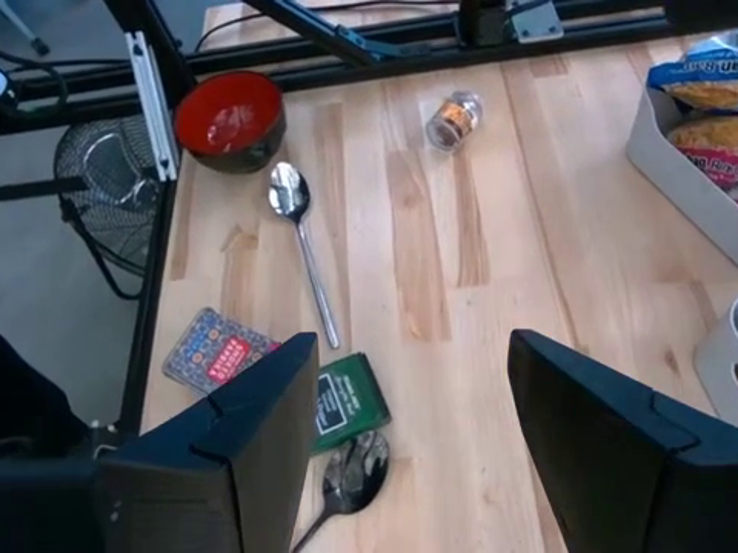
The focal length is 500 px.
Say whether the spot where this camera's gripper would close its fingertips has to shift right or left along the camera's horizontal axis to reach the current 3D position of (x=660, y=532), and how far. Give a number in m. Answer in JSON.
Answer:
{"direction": "right", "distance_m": 0.023}

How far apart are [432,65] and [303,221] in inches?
9.64

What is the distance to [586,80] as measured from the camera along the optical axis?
54.4 centimetres

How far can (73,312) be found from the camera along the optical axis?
1481 millimetres

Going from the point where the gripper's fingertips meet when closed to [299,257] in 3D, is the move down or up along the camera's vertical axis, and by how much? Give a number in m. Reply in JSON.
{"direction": "up", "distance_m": 0.037}

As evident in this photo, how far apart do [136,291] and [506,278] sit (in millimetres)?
1254

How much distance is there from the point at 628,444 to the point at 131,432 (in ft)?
1.479

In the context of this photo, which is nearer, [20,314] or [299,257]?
[299,257]

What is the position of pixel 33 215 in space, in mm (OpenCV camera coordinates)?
(-1129, -205, 1688)

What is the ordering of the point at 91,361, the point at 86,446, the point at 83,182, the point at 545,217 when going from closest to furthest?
the point at 86,446 < the point at 545,217 < the point at 83,182 < the point at 91,361

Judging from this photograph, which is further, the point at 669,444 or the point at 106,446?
the point at 106,446

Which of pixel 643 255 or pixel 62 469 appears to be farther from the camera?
pixel 643 255

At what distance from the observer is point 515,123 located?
53.1 centimetres

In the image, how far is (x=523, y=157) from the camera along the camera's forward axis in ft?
1.669

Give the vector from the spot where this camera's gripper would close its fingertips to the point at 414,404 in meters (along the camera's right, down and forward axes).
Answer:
(0.025, 0.087, 0.302)

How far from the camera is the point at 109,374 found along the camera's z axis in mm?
1372

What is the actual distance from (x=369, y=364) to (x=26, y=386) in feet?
2.707

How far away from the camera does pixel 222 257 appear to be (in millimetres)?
503

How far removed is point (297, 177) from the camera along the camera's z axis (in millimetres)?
510

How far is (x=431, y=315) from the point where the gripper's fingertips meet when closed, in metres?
0.338

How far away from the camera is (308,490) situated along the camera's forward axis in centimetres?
39.2

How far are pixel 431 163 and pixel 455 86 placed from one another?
0.114 m

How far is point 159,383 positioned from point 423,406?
0.236m

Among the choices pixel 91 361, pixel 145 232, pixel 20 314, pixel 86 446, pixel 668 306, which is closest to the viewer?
pixel 86 446

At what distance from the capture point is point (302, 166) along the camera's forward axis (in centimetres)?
54.2

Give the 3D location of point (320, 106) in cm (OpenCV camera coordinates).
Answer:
(-5.6, -19.7, 58.0)

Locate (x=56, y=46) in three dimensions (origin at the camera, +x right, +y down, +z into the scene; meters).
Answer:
(-1.312, -0.965, 2.097)
